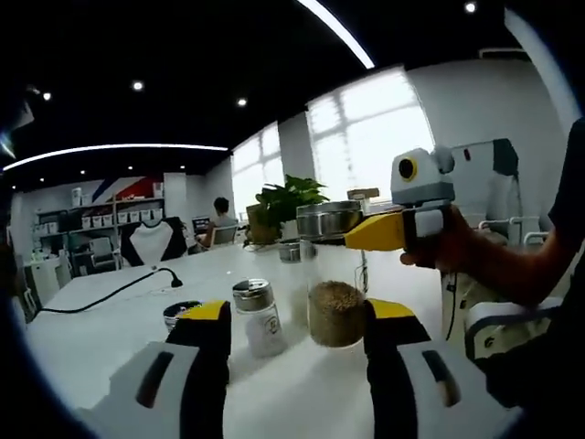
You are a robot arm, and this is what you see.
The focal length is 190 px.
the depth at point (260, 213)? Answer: Looking through the camera, point (260, 213) is about 1.04 m away.
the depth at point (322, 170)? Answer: Looking through the camera, point (322, 170) is about 2.75 m away.
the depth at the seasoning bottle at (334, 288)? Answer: Looking through the camera, the seasoning bottle at (334, 288) is about 0.13 m away.
